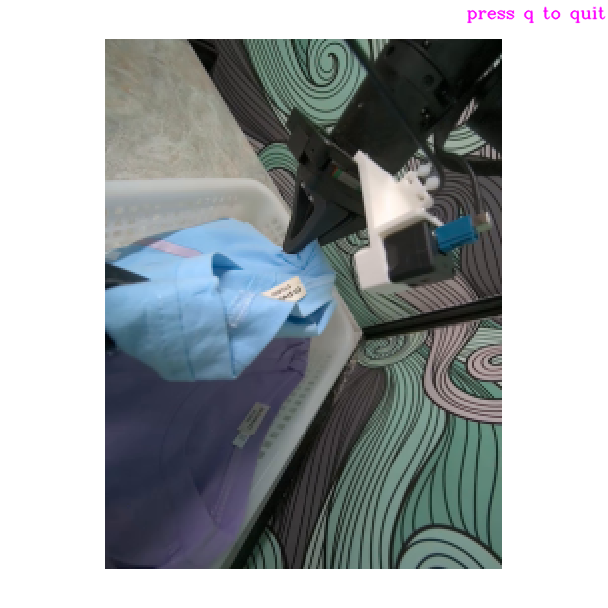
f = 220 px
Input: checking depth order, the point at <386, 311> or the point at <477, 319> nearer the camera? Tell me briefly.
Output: The point at <477, 319>, by the look of it.
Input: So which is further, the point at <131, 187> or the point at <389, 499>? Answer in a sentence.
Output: The point at <389, 499> is farther.
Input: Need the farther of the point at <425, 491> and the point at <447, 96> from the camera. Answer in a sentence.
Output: I'd go with the point at <425, 491>.
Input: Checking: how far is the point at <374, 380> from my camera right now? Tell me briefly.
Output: About 45.9 centimetres.
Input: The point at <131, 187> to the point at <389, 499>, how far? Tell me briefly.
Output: 39.8 centimetres
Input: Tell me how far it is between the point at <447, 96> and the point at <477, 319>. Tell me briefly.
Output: Around 43.3 centimetres.
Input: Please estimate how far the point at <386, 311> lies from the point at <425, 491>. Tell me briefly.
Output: About 36.3 centimetres.
